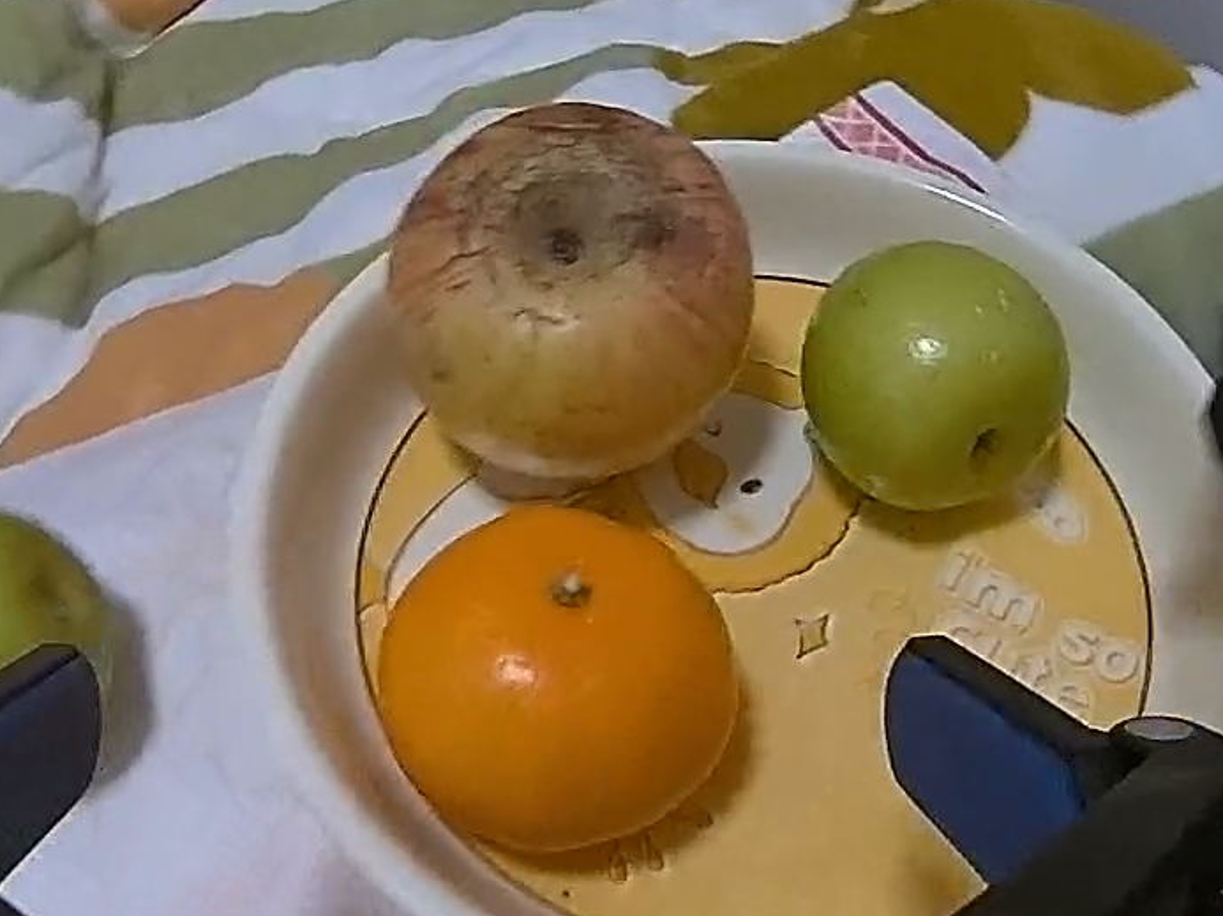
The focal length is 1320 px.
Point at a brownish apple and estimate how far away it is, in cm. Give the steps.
Pixel: (572, 288)
Endpoints: (526, 110), (622, 475)
Span in the image = sqrt((622 - 526)**2 + (475 - 110)**2) = 377 px
True span ~ 7.2 cm
Depth = focal length * true span / span in the image = 1320 * 7.2 / 377 = 25.2 cm
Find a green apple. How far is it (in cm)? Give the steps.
Pixel: (930, 369)
Endpoints: (899, 244), (970, 506)
Span in the image = sqrt((970 - 899)**2 + (506 - 244)**2) = 271 px
True span ~ 5.3 cm
Depth = focal length * true span / span in the image = 1320 * 5.3 / 271 = 25.8 cm
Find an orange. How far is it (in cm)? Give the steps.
Pixel: (558, 680)
Endpoints: (421, 796), (691, 572)
Span in the image = sqrt((691 - 421)**2 + (796 - 572)**2) = 351 px
True span ~ 5.7 cm
Depth = focal length * true span / span in the image = 1320 * 5.7 / 351 = 21.4 cm
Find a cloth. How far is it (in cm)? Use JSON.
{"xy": [180, 825], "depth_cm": 23.4}
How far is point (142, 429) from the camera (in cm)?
32.6
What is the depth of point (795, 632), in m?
0.251
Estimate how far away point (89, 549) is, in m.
0.279
